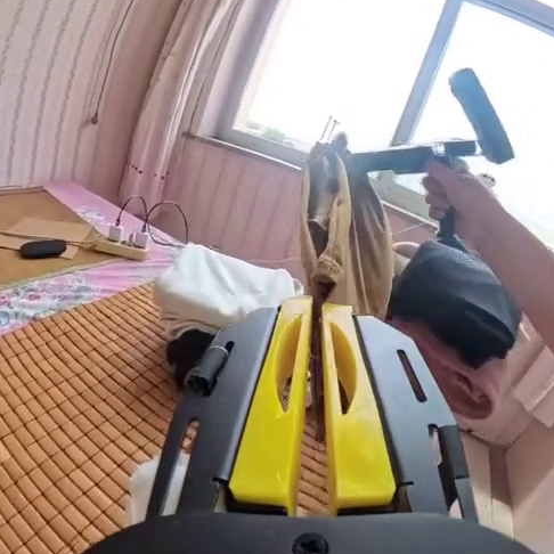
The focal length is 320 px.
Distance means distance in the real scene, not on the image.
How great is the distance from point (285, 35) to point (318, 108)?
1.667ft

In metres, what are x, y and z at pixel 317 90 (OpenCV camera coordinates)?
(0.188, -0.990, 1.543)

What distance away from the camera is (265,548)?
0.043m

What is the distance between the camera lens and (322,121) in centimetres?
157.3

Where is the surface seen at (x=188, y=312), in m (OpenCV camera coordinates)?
(-0.175, 0.069, 0.622)

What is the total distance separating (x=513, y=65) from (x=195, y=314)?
1.635 meters

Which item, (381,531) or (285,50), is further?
(285,50)

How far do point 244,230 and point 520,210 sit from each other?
4.534 feet

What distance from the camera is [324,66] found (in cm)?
149.0

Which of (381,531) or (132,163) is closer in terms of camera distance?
(381,531)

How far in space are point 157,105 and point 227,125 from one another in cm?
43.6

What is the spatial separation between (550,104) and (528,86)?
0.419 ft

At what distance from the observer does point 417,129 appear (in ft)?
4.440

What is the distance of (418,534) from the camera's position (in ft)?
0.137

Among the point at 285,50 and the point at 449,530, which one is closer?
the point at 449,530

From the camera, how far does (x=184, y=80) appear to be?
1.470m

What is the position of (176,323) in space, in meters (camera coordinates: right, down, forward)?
(-0.202, 0.089, 0.624)

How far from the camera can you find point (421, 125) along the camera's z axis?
134.2cm

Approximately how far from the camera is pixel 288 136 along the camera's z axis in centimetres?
168.7

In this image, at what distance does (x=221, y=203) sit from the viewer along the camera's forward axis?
1756mm

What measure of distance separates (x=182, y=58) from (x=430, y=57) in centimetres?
121.8
